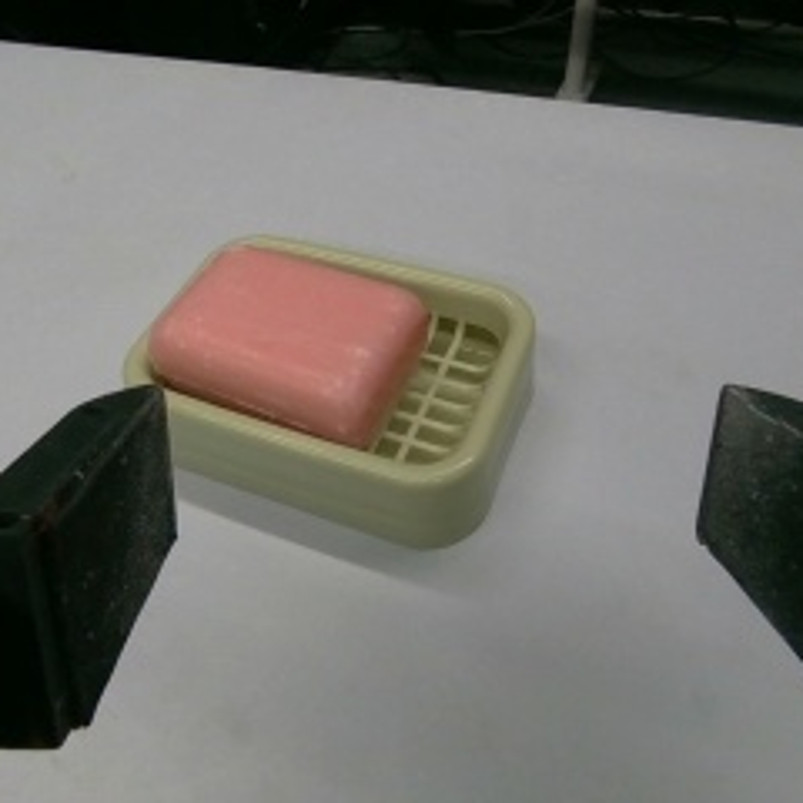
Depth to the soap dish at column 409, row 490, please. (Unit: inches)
7.9 in or so.
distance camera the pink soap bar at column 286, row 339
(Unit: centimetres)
21.8 cm from the camera.
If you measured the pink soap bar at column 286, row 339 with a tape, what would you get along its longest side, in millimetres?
It's about 78 mm long.
